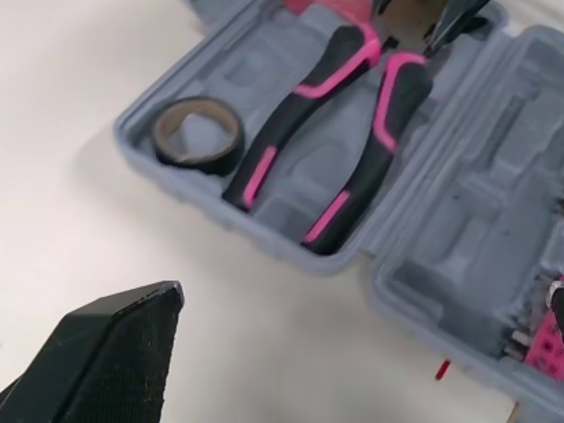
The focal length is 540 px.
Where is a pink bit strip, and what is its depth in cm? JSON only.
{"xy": [368, 52], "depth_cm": 23.7}
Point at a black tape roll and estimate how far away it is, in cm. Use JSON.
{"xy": [221, 163], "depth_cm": 23.9}
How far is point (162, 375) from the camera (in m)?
0.09
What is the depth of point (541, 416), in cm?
19.8
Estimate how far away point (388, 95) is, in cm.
23.2
